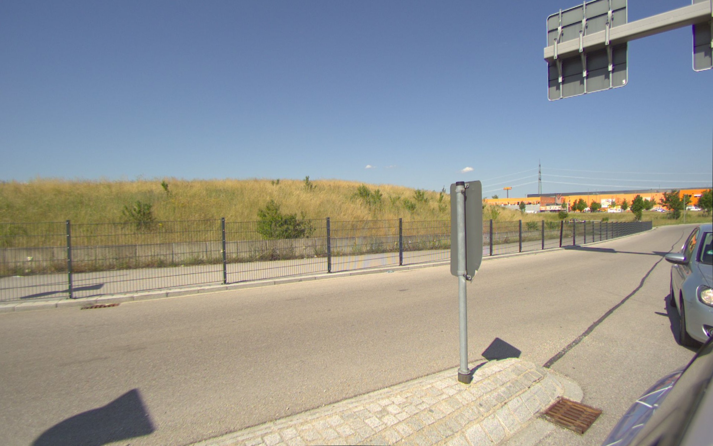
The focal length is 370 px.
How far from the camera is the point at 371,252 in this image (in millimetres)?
15807

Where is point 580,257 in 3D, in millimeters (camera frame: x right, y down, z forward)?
(8728, 1429, 14032)

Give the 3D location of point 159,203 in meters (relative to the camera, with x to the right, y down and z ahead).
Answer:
(-8.81, -0.68, 16.89)

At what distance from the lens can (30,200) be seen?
1729cm

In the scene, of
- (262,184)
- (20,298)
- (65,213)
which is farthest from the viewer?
(262,184)

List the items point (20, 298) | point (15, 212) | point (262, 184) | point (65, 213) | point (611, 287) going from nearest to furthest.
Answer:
point (20, 298) → point (611, 287) → point (15, 212) → point (65, 213) → point (262, 184)

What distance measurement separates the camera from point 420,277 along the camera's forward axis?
28.4ft

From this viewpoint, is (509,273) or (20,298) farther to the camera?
(509,273)

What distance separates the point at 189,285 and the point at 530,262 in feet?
34.3

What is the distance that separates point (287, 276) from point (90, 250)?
6576 millimetres

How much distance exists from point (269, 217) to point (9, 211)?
32.7 feet

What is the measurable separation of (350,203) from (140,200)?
40.0 ft

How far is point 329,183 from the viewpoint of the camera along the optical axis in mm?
33306

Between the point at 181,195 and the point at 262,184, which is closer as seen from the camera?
the point at 181,195

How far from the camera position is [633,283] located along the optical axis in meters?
8.66

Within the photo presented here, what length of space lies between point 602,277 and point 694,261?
5.09 m

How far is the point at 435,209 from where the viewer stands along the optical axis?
32113 millimetres

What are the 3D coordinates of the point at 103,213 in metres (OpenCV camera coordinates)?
(-10.80, -0.24, 16.04)

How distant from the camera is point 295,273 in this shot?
944cm

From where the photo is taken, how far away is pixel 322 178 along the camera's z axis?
37.6 meters

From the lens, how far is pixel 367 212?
22.4m

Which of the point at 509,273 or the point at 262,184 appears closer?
the point at 509,273

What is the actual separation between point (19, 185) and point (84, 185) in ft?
10.0
